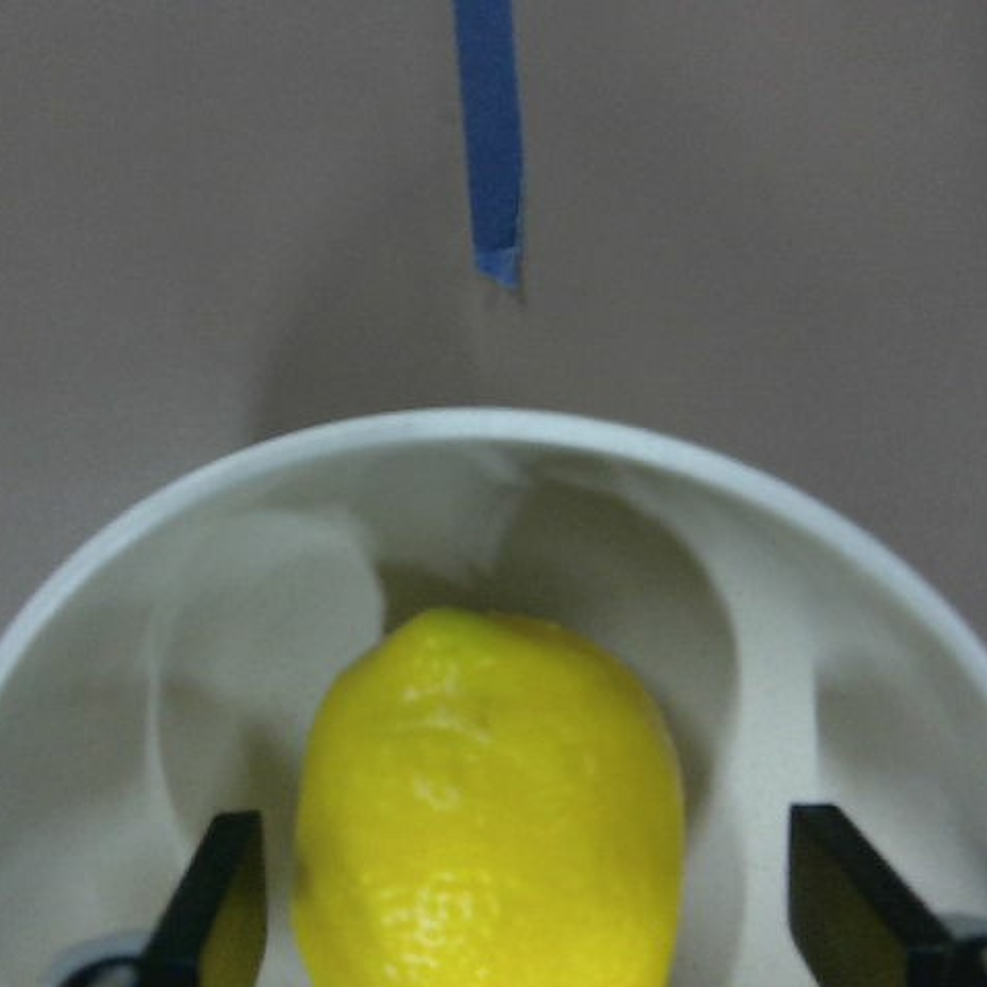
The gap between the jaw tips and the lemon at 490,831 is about 3 centimetres.
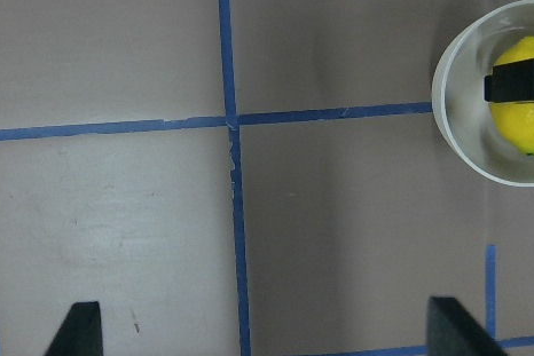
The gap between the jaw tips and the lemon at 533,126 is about 37 centimetres.
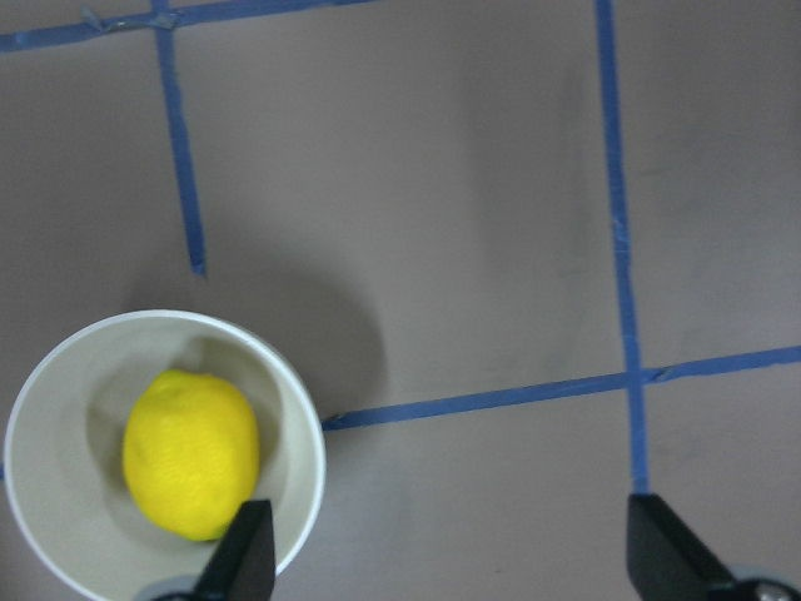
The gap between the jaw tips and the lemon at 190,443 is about 17 centimetres.
